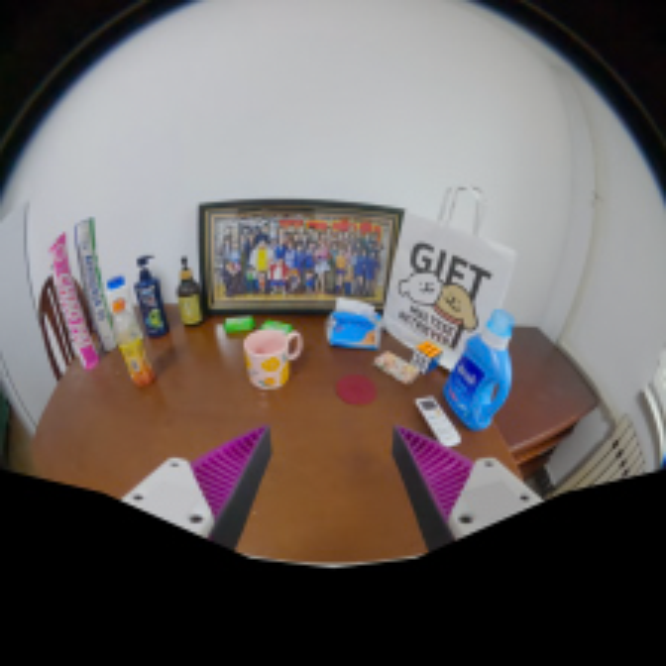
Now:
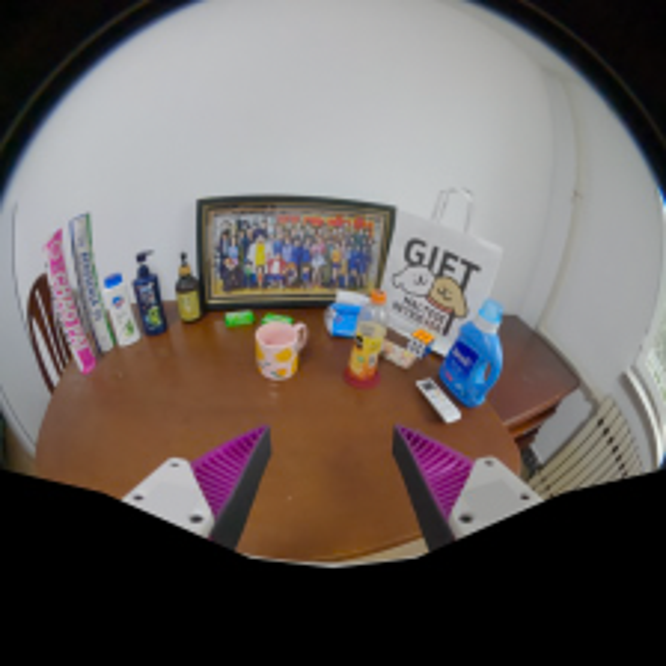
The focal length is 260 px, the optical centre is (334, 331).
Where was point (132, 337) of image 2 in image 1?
[134, 338]
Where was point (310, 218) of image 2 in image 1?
[314, 222]
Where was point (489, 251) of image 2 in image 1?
[501, 255]
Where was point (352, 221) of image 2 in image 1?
[358, 225]
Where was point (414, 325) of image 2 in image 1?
[421, 337]
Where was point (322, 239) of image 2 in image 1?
[326, 244]
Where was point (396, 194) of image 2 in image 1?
[405, 197]
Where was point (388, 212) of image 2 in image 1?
[396, 215]
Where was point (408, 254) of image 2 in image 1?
[415, 259]
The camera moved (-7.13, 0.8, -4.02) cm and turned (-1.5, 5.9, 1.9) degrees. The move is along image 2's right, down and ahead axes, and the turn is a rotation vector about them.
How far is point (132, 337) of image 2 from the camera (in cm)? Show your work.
In image 1: (134, 338)
Lens distortion: too large to triangulate
Estimated depth ≈ 56.8 cm
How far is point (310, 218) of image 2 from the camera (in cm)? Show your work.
In image 1: (314, 222)
Lens distortion: too large to triangulate
Estimated depth ≈ 73.1 cm
